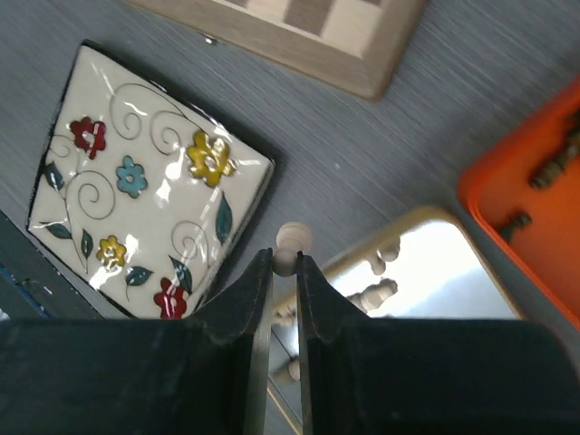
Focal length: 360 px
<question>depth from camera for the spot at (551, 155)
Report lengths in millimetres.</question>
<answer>234 mm.</answer>
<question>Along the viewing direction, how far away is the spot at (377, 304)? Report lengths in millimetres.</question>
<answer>270 mm.</answer>
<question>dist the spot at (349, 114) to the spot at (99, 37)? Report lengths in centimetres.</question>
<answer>24.5 cm.</answer>
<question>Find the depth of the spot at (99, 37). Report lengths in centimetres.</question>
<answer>32.5 cm.</answer>
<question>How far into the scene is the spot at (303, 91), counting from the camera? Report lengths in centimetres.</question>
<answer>27.9 cm.</answer>
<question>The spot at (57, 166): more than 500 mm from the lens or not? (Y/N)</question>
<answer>N.</answer>
